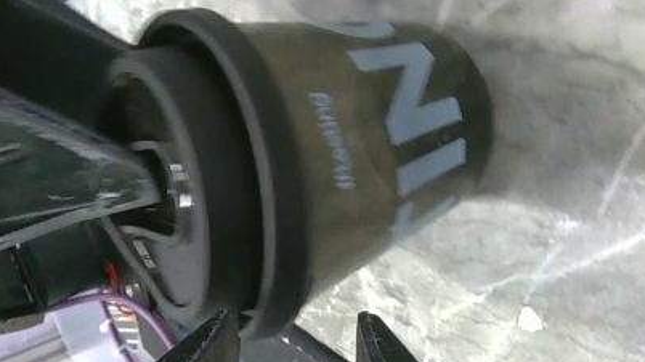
**Along the gripper's pointing direction, how far is the fingertip plane from the cup @ (401, 156)?
[A] 3.1 centimetres [B] 2.1 centimetres [C] 1.4 centimetres [D] 4.6 centimetres**
D

**Is it a move to the right to line the TCP up with the cup @ (401, 156)?
[A] Yes [B] No**
A

